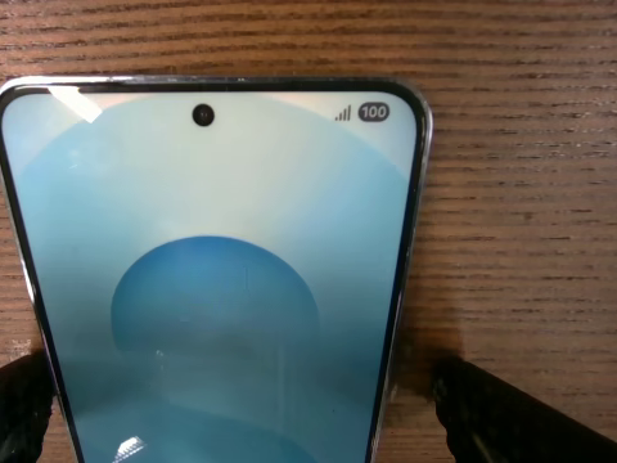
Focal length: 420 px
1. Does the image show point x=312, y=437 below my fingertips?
yes
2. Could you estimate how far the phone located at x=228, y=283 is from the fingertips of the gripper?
around 0.029 m
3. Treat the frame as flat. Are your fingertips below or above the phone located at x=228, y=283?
below
